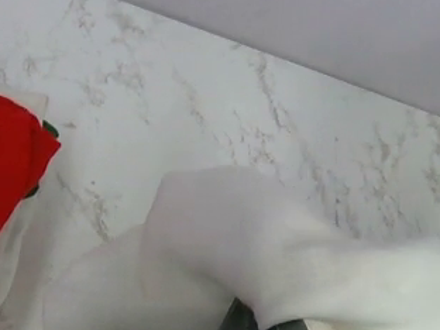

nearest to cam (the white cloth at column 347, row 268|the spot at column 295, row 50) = white cloth at column 347, row 268
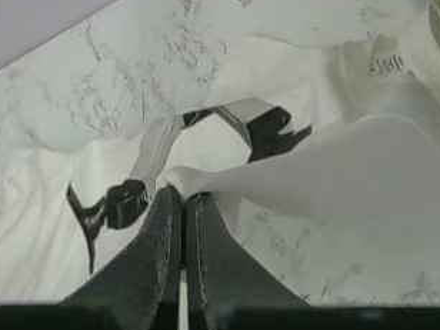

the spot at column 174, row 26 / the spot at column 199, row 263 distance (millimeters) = 618
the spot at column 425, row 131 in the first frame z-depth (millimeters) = 725
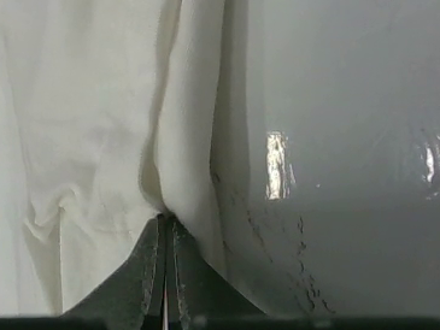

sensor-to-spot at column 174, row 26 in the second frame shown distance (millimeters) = 682
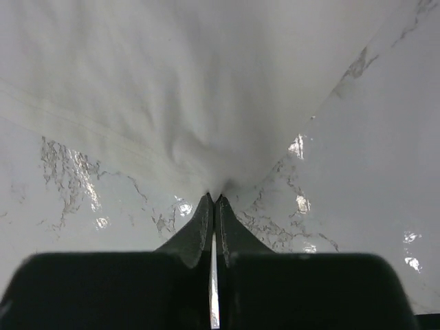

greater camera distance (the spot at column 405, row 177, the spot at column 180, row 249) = spot at column 405, row 177
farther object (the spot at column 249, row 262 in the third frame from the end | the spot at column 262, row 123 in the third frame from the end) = spot at column 262, row 123 in the third frame from the end
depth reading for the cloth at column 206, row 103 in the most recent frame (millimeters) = 137
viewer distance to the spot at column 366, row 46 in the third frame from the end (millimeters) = 496
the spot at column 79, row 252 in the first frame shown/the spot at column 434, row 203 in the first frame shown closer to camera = spot at column 79, row 252 in the first frame shown
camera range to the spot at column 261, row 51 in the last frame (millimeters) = 126
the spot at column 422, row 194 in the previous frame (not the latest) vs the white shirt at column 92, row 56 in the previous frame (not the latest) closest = spot at column 422, row 194 in the previous frame (not the latest)
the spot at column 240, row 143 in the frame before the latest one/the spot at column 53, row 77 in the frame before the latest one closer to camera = spot at column 240, row 143 in the frame before the latest one
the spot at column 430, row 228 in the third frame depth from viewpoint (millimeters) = 96
